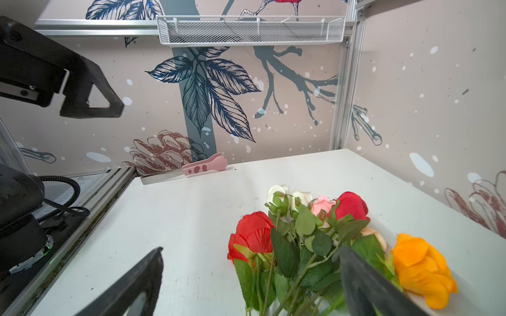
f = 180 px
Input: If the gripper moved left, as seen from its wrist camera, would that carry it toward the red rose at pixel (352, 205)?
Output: no
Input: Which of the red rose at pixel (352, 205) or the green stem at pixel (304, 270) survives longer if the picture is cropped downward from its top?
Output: the green stem
